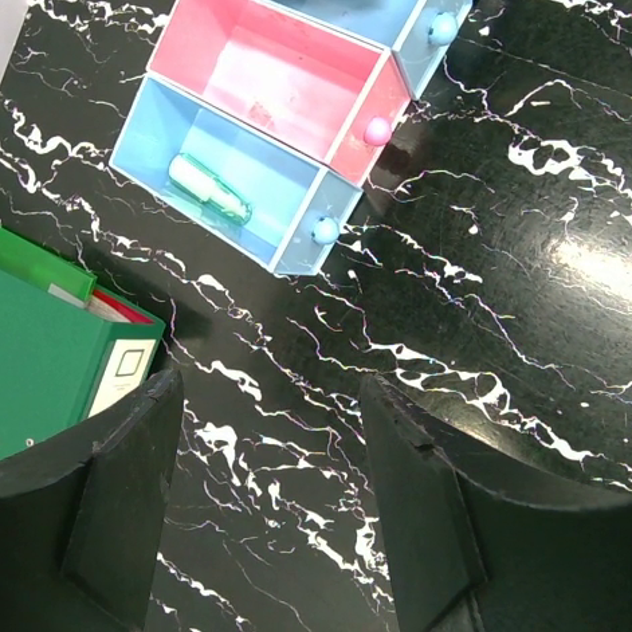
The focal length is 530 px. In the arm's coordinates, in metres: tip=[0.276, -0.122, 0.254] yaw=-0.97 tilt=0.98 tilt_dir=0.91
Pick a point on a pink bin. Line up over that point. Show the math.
Pink bin: at (317, 89)
Going straight down, the gripper lands at: (417, 358)
Error right in the picture ≈ -0.073 m
Error up in the picture ≈ 0.204 m
Picture right, in the arm's axes = (cos(yaw), sin(yaw)) = (cos(-0.97), sin(-0.97)) = (0.565, -0.825)
Picture up, in the arm's axes = (-sin(yaw), cos(yaw)) = (0.825, 0.565)
Move = error right * picture right + error up * picture up = -0.073 * (0.565, -0.825) + 0.204 * (0.825, 0.565) = (0.127, 0.175) m
Goal = tip + move = (0.276, -0.122) + (0.127, 0.175) = (0.403, 0.053) m
Length of the move = sqrt(0.127^2 + 0.175^2) = 0.216 m
Lined up before the move (within 0.02 m)? 0.216 >= 0.02, so no
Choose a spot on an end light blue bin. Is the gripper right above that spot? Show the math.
End light blue bin: at (293, 191)
Going straight down, the gripper lands at: (417, 358)
Error right in the picture ≈ -0.093 m
Error up in the picture ≈ 0.128 m
Picture right, in the arm's axes = (cos(yaw), sin(yaw)) = (cos(-0.97), sin(-0.97)) = (0.565, -0.825)
Picture up, in the arm's axes = (-sin(yaw), cos(yaw)) = (0.825, 0.565)
Move = error right * picture right + error up * picture up = -0.093 * (0.565, -0.825) + 0.128 * (0.825, 0.565) = (0.053, 0.149) m
Goal = tip + move = (0.276, -0.122) + (0.053, 0.149) = (0.329, 0.027) m
Length of the move = sqrt(0.053^2 + 0.149^2) = 0.158 m
Lined up (within 0.02 m)? 0.158 >= 0.02, so no
